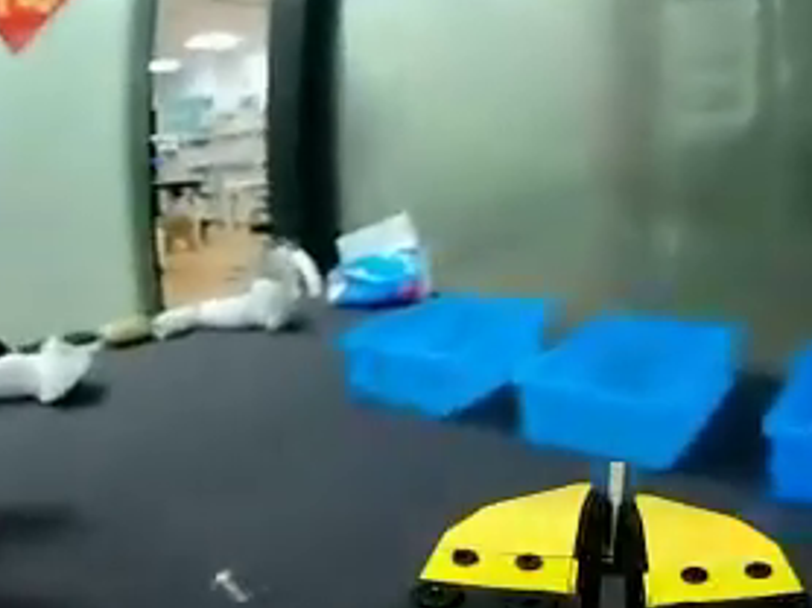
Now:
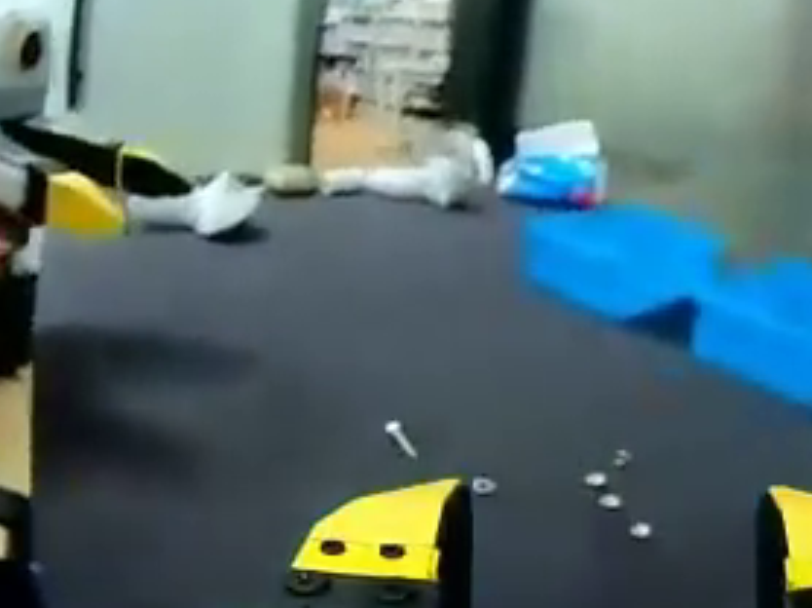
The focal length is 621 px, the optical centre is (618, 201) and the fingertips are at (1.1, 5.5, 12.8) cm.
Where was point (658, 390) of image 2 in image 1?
[493, 482]
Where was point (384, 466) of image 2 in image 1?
out of view
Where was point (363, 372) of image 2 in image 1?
[208, 522]
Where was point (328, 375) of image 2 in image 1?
[176, 530]
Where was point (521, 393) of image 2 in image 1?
[352, 517]
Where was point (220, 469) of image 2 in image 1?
out of view
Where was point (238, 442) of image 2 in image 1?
out of view
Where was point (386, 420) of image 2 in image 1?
[218, 571]
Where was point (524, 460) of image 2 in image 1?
[358, 588]
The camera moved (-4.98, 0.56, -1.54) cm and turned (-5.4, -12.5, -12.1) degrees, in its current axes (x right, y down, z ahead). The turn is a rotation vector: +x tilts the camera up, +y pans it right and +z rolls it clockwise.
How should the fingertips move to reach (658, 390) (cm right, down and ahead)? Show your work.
Match in image 1: (493, 482)
Lens distortion: too large to triangulate
Depth ~ 37.9 cm
Right of the camera ~ 2.5 cm
Down from the camera ~ 11.9 cm
From the fingertips = (right, down, depth) - fingertips = (2.5, 11.9, 37.9) - (1.1, 5.5, 12.8) = (1.4, 6.4, 25.1) cm
Would the fingertips close on that exact spot? no
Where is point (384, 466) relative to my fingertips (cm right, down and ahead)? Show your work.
Match in image 1: out of view, so can't triangulate
Depth ~ 25.3 cm
Right of the camera ~ -10.8 cm
Down from the camera ~ 12.2 cm
From the fingertips = (right, down, depth) - fingertips = (-10.8, 12.2, 25.3) - (1.1, 5.5, 12.8) = (-11.9, 6.7, 12.5) cm
Would the fingertips close on that exact spot? no
